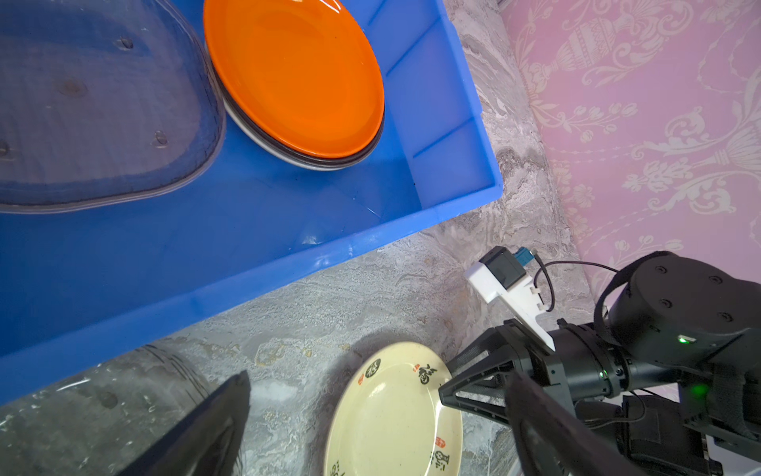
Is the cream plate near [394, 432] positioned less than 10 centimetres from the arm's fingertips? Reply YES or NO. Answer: NO
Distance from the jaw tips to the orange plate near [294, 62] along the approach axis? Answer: 19.6 centimetres
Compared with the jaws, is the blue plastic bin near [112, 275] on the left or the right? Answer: left
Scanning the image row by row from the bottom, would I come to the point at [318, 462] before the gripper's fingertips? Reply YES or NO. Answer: YES
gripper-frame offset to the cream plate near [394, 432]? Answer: right 1.6 centimetres, then down 17.5 centimetres, then forward 8.0 centimetres
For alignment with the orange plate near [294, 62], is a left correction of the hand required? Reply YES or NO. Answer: YES
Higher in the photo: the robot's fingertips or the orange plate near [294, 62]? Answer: the orange plate near [294, 62]
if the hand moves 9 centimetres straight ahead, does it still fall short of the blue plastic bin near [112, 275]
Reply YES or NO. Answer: NO
